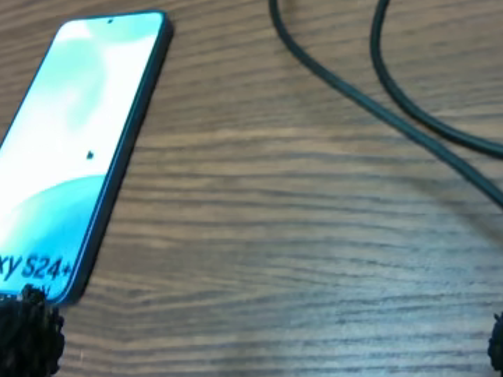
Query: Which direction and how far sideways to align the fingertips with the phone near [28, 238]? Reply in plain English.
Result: 11.4cm to the left.
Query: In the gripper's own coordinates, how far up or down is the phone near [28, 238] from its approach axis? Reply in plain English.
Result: Shift 4.6cm down.
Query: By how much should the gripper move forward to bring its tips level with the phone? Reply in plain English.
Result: Approx. 9.2cm.
